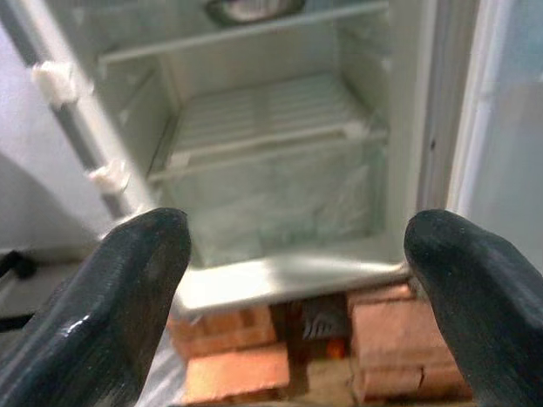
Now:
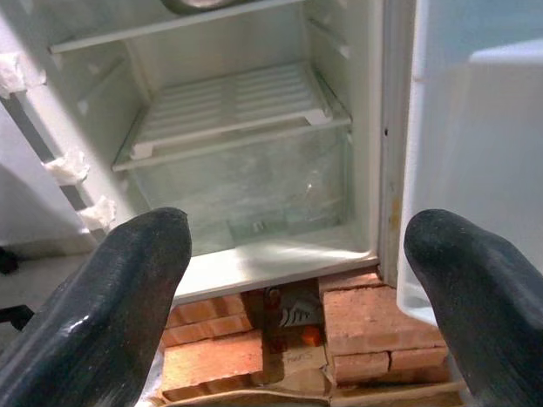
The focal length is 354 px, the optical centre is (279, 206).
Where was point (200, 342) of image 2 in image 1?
[224, 353]
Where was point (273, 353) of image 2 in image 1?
[297, 365]
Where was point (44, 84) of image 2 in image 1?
[93, 93]
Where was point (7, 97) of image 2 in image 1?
[59, 107]
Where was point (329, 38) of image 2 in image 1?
[366, 51]
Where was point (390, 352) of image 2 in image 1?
[423, 367]
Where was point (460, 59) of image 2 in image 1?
[528, 75]
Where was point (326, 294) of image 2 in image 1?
[356, 306]
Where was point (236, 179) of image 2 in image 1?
[269, 190]
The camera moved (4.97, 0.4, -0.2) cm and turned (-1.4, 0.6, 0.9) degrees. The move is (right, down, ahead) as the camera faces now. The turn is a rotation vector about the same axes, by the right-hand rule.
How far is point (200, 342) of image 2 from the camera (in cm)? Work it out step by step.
In image 1: (224, 353)
Lens distortion: small
Without the rotation = (224, 353) rotated by (1.4, -0.6, -0.9) degrees = (223, 344)
Shift in x = 223 − 200 = 23 px
Pixels from centre = 223 − 279 = -56 px
Depth = (focal length × move right − pixels from centre × move ahead) ÷ shift = (354 × 4.97 − (-56) × (-0.2)) ÷ 23 = (1759.38 − 11.2) ÷ 23 = 1748.18 ÷ 23 = 76.0 cm
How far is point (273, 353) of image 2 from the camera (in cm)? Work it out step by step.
In image 1: (297, 365)
Lens distortion: small
Without the rotation = (297, 365) rotated by (1.4, -0.6, -0.9) degrees = (296, 354)
Shift in x = 296 − 273 = 23 px
Pixels from centre = 296 − 279 = 17 px
Depth = (focal length × move right − pixels from centre × move ahead) ÷ shift = (354 × 4.97 − 17 × (-0.2)) ÷ 23 = (1759.38 − (-3.4)) ÷ 23 = 1762.78 ÷ 23 = 76.6 cm
